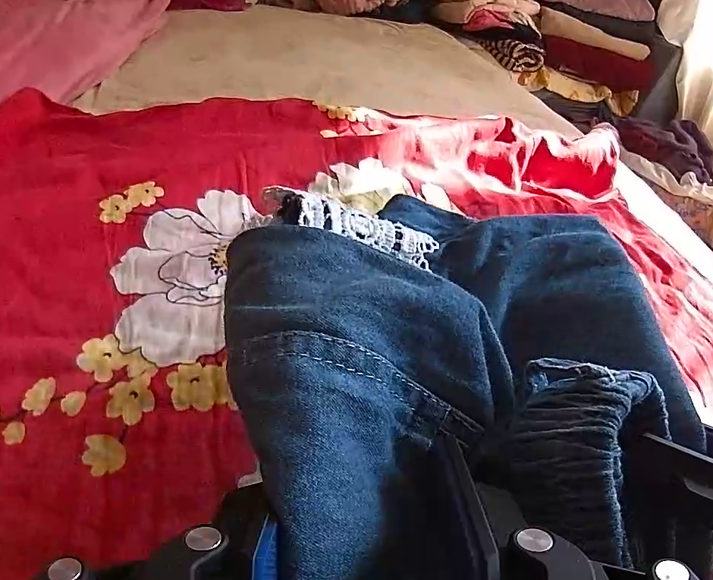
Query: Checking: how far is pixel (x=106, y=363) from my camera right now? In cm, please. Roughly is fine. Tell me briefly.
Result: Roughly 22 cm from the viewpoint.
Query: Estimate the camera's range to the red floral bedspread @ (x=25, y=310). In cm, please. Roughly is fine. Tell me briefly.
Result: Roughly 23 cm.
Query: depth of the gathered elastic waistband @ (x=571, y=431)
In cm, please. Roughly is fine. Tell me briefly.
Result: 11 cm.
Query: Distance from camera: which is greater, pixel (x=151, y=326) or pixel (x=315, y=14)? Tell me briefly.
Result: The more distant is pixel (x=315, y=14).
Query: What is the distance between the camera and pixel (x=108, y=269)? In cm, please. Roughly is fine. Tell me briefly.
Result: Estimated at 26 cm.
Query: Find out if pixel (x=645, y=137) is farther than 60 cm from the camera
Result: Yes
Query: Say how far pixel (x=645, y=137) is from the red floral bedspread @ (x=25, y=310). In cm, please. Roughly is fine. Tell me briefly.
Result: Best guess: 172 cm.
